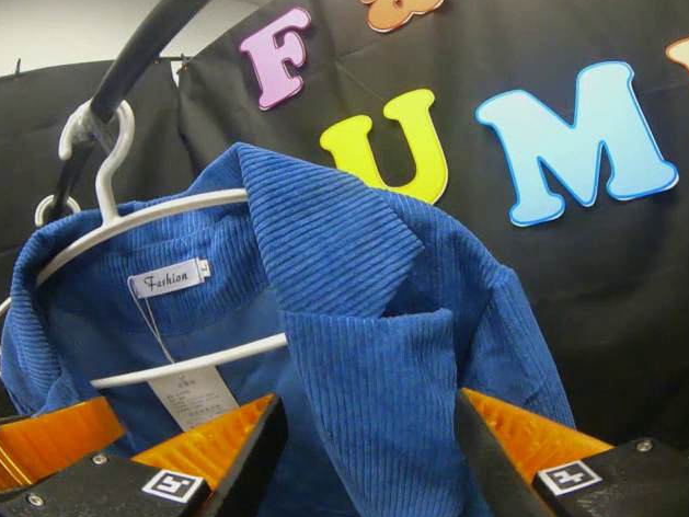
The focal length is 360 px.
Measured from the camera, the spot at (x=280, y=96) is 97 centimetres away.
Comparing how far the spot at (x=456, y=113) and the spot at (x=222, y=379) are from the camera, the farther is the spot at (x=456, y=113).
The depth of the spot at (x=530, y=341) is 18 centimetres.
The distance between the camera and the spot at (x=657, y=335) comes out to 53 centimetres.
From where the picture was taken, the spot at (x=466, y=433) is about 13 centimetres away.
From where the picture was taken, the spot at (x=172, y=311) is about 20 centimetres away.
